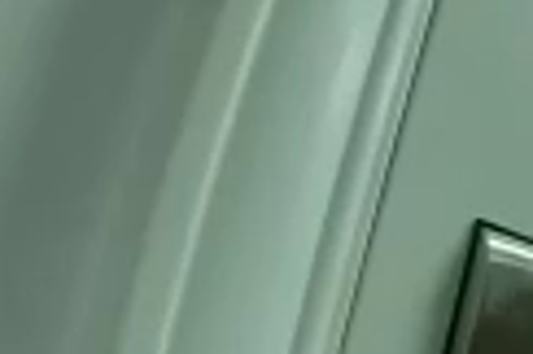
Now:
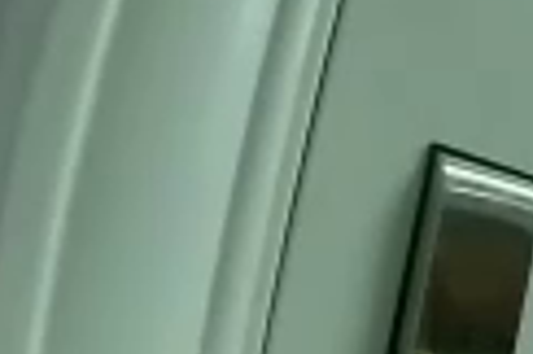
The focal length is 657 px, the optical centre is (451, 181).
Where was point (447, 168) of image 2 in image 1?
[489, 241]
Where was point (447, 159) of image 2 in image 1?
[490, 233]
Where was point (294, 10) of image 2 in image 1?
[373, 98]
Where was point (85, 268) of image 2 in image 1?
[192, 322]
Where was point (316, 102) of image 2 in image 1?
[385, 179]
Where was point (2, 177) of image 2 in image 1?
[124, 237]
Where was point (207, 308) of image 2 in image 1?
out of view
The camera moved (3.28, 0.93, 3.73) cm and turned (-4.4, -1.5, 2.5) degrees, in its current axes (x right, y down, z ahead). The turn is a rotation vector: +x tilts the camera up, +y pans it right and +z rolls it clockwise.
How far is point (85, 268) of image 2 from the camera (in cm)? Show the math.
Match in image 1: (192, 322)
Lens distortion: too large to triangulate
Depth ~ 19.8 cm
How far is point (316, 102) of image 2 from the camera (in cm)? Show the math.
Match in image 1: (385, 179)
Lens distortion: small
Without the rotation = (385, 179) rotated by (4.4, 1.5, -2.5) degrees = (401, 131)
Parallax in x = 401 - 316 = 85 px
Pixels from centre = 401 - 451 = -50 px
Depth = (focal length * move right - pixels from centre * move ahead) / parallax = (657 * 3.28 - (-50) * 3.73) / 85 = (2154.96 - (-186.5)) / 85 = 2341.46 / 85 = 27.5 cm
